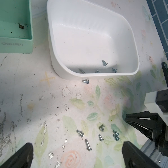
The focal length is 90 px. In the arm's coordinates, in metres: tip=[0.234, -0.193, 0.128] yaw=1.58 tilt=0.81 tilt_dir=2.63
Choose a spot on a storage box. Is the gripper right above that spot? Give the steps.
Storage box: at (85, 40)
Going straight down, the gripper lands at: (52, 126)
Gap right in the picture ~ 0.080 m
Gap up in the picture ~ 0.216 m
Picture right, in the arm's axes = (cos(yaw), sin(yaw)) = (cos(1.58), sin(1.58)) = (-0.009, 1.000)
Picture up, in the arm's axes = (-sin(yaw), cos(yaw)) = (-1.000, -0.009)
Move = gap right * picture right + gap up * picture up = 0.080 * (-0.009, 1.000) + 0.216 * (-1.000, -0.009) = (-0.217, 0.078) m
Goal = tip + move = (0.234, -0.193) + (-0.217, 0.078) = (0.017, -0.115) m
Distance to move = sqrt((-0.217)**2 + 0.078**2) = 0.231 m
Lined up (within 0.02 m)? 0.231 >= 0.02, so no
